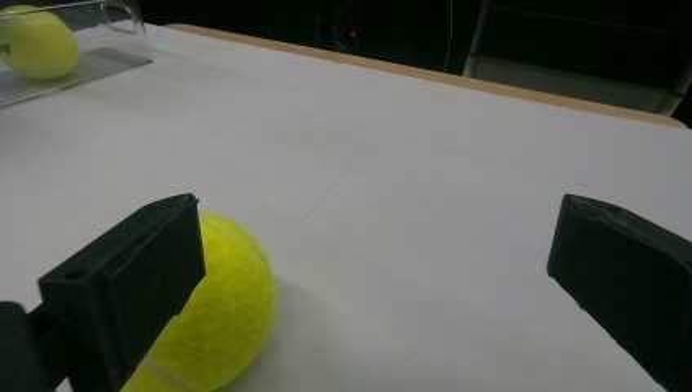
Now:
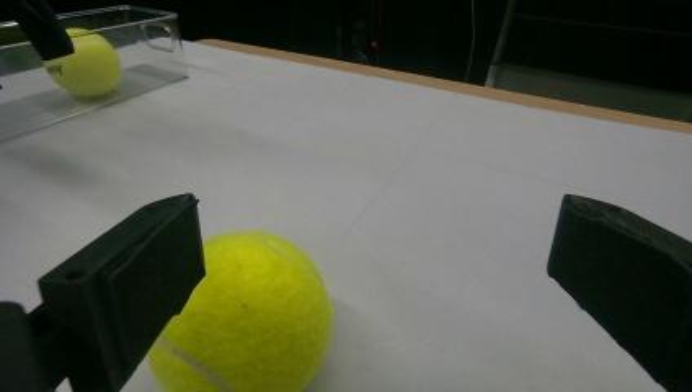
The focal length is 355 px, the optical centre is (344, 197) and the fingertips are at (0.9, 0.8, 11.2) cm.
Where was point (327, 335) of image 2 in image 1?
[268, 314]
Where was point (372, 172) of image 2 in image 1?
[336, 156]
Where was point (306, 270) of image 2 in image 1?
[246, 248]
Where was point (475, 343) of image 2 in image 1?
[430, 323]
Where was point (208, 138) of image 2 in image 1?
[168, 122]
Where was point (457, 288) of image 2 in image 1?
[416, 271]
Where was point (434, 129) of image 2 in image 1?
[401, 115]
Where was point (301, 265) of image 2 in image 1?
[241, 243]
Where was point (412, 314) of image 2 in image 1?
[366, 295]
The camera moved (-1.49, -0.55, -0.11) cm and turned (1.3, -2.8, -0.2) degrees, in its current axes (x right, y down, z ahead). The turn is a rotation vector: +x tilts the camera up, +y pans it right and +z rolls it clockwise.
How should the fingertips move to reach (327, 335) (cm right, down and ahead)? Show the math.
In image 1: (268, 314)
Lens distortion: small
Without the rotation = (268, 314) rotated by (-1.3, 2.8, 0.2) degrees = (285, 322)
Shift in x = 285 - 327 = -42 px
Pixels from centre = 285 - 344 = -59 px
Depth = (focal length × move right - pixels from centre × move ahead) / shift = (355 × (-1.49) - (-59) × (-0.11)) / (-42) = (-528.95 - 6.49) / (-42) = -535.44 / (-42) = 12.7 cm
Right of the camera = (x - centre x) × depth / focal length = (327 - 344) × 12.7 / 355 = -0.6 cm
Down from the camera = (y - centre y) × depth / focal length = (335 - 197) × 12.7 / 355 = 4.9 cm
From the fingertips = (right, down, depth) - fingertips = (-0.6, 4.9, 12.7) - (0.9, 0.8, 11.2) = (-1.5, 4.1, 1.5) cm
Between the fingers? no
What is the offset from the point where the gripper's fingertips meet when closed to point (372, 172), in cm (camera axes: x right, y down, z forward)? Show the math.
In image 1: (336, 156)
Lens distortion: small
Without the rotation = (336, 156) rotated by (-1.3, 2.8, 0.2) degrees = (353, 164)
Shift in x = 353 - 372 = -19 px
Pixels from centre = 353 - 344 = 9 px
Depth = (focal length × move right - pixels from centre × move ahead) / shift = (355 × (-1.49) - 9 × (-0.11)) / (-19) = (-528.95 - (-0.99)) / (-19) = -527.96 / (-19) = 27.8 cm
Right of the camera = (x - centre x) × depth / focal length = (372 - 344) × 27.8 / 355 = 2.2 cm
Down from the camera = (y - centre y) × depth / focal length = (172 - 197) × 27.8 / 355 = -2.0 cm
From the fingertips = (right, down, depth) - fingertips = (2.2, -2.0, 27.8) - (0.9, 0.8, 11.2) = (1.3, -2.8, 16.6) cm
Between the fingers? no
